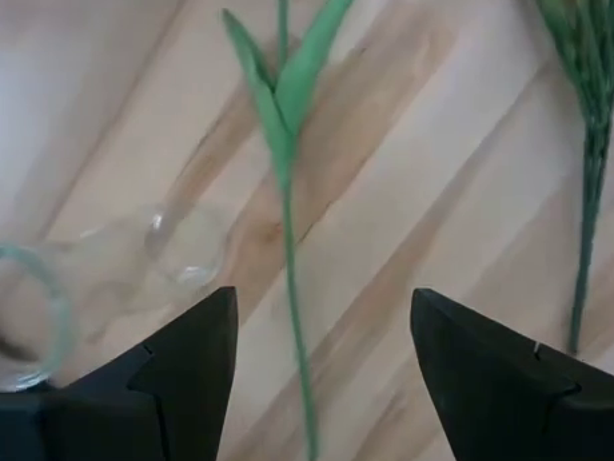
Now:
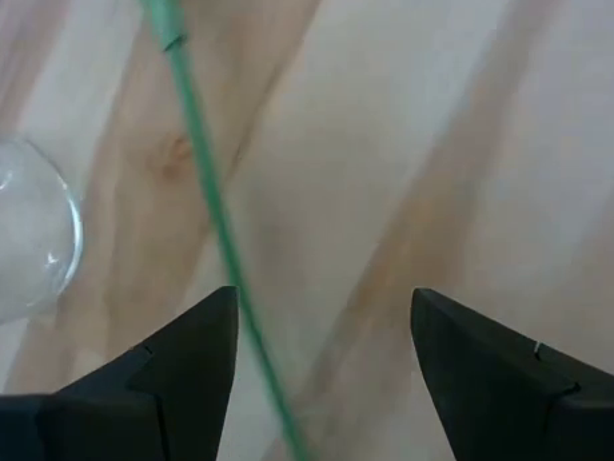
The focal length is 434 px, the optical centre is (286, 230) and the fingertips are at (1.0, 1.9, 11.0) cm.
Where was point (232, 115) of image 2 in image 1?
[306, 216]
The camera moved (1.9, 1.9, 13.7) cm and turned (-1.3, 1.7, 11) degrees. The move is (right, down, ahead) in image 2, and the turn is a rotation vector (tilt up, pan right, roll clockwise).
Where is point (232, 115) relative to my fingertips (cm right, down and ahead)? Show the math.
Same point in image 1: (306, 216)
Lens distortion: small
Corrected for the turn = (306, 216) rotated by (1.3, -1.7, -11) degrees = (289, 204)
Shift in y = 204 - 115 = 89 px
Pixels from centre = 204 - 230 = -26 px
Depth = (focal length * move down - pixels from centre * move ahead) / shift = (434 * 1.9 - (-26) * 13.7) / 89 = (824.6 - (-356.2)) / 89 = 1180.8 / 89 = 13.3 cm
Right of the camera = (x - centre x) * depth / focal length = (232 - 286) * 13.3 / 434 = -1.7 cm
Down from the camera = (y - centre y) * depth / focal length = (115 - 230) * 13.3 / 434 = -3.5 cm
Offset = (right, down, depth) - fingertips = (-1.7, -3.5, 13.3) - (1.0, 1.9, 11.0) = (-2.7, -5.4, 2.3) cm
Between the fingers? no
